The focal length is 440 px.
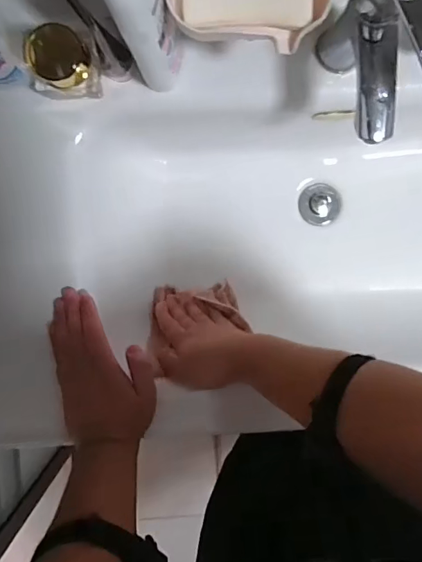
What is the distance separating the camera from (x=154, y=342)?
591mm

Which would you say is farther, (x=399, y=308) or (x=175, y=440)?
(x=175, y=440)

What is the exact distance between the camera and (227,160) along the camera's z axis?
2.121 ft

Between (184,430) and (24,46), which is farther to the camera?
(184,430)

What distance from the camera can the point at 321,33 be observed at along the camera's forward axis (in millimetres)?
460

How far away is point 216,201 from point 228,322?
196 millimetres

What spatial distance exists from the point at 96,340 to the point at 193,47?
0.339 meters

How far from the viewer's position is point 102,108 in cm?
49.3

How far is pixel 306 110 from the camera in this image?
0.516 m

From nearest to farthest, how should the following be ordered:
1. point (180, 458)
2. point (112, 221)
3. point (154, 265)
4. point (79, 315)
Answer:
point (79, 315) → point (112, 221) → point (154, 265) → point (180, 458)

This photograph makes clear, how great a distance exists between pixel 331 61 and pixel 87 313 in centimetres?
39.2

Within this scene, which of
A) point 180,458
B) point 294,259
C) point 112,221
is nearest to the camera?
point 112,221

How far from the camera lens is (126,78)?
0.478 metres

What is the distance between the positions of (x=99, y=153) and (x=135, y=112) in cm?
6.6

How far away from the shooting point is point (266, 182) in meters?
0.678

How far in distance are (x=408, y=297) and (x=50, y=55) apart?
1.947 ft

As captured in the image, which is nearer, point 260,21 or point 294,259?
point 260,21

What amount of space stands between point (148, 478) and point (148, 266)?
2.763ft

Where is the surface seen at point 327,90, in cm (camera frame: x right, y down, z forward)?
(13.6, -22.3, 49.2)

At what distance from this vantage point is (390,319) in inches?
27.54

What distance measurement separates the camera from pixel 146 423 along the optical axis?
49.4 centimetres

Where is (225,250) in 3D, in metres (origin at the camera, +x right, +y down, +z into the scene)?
(0.024, -0.049, 0.696)

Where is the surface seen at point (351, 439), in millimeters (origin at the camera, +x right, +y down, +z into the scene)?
(111, 124, 350)
